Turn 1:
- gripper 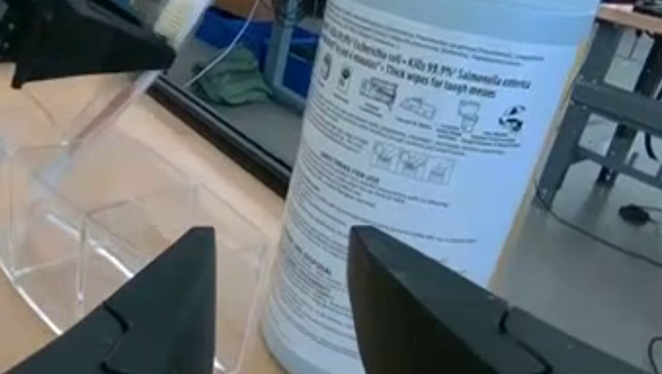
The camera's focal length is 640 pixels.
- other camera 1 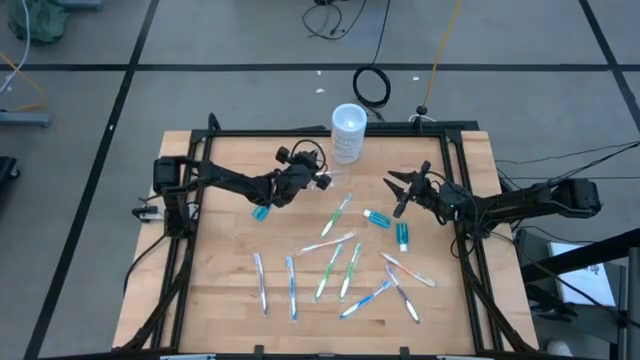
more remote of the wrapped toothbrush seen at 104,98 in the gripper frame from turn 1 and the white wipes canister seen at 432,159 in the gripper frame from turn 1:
wrapped toothbrush
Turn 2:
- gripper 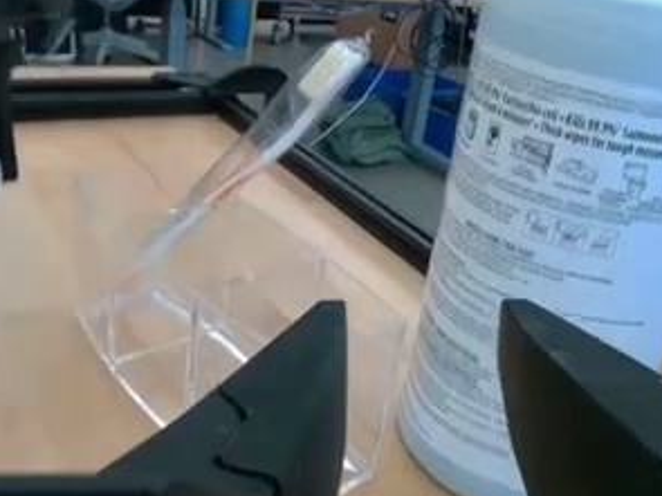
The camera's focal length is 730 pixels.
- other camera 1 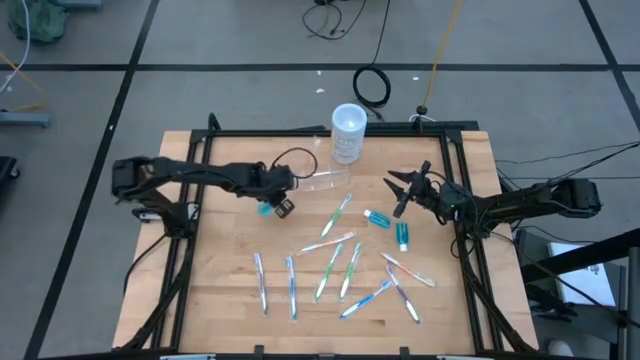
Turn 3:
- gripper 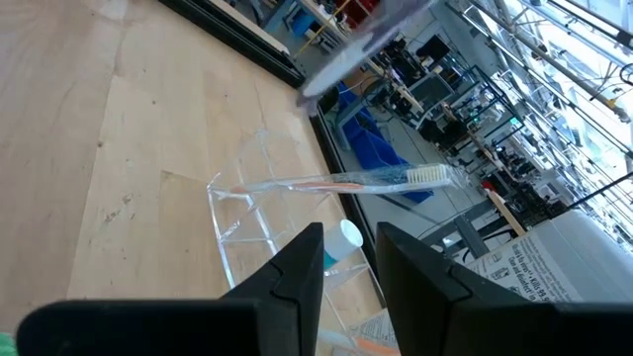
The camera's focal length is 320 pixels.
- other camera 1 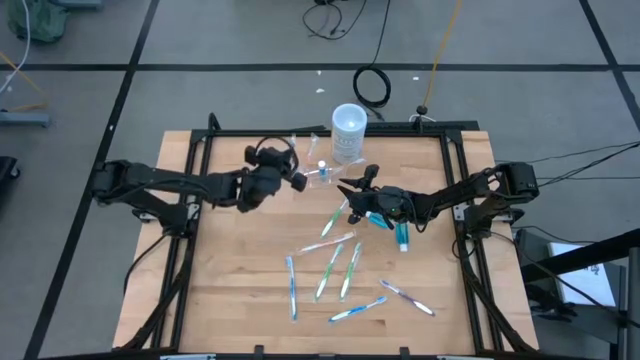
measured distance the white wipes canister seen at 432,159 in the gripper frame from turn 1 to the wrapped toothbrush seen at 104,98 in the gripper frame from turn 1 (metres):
0.20
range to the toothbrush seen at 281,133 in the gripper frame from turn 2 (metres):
0.36
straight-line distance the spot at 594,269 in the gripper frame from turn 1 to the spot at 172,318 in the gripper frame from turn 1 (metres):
2.55
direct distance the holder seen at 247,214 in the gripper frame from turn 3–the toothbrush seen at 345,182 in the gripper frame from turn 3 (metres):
0.10
